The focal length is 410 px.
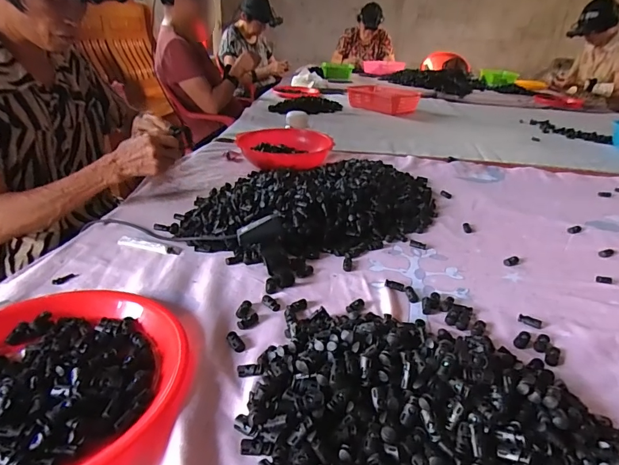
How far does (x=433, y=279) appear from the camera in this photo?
0.60 metres

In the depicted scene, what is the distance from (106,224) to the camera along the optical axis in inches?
27.67

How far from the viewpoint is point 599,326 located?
0.52 metres

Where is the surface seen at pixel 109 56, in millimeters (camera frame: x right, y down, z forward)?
(-1088, -957, 2204)

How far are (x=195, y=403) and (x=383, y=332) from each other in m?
0.20

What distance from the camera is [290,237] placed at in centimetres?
66.0

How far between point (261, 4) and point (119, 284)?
6.418 feet

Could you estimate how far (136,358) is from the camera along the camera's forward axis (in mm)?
425

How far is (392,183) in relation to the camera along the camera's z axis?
82.4cm

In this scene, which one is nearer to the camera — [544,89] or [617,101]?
[617,101]

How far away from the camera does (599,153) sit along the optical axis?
3.948 ft

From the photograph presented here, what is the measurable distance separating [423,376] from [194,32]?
1.51 m

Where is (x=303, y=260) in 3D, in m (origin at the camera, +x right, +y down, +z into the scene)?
(-0.009, 0.043, 0.628)

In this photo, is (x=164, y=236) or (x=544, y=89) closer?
(x=164, y=236)

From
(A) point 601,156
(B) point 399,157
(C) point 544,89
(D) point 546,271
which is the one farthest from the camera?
(C) point 544,89

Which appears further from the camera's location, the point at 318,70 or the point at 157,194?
the point at 318,70

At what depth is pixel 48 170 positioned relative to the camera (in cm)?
78.3

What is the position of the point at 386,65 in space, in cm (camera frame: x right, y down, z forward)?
(45.1, -97.9, 238.8)

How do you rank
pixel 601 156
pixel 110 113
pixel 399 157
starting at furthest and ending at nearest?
pixel 601 156, pixel 399 157, pixel 110 113

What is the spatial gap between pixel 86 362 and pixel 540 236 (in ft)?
2.38

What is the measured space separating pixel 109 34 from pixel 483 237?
2.28 m

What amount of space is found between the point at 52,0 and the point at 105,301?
1.697 ft

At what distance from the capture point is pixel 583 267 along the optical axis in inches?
25.56
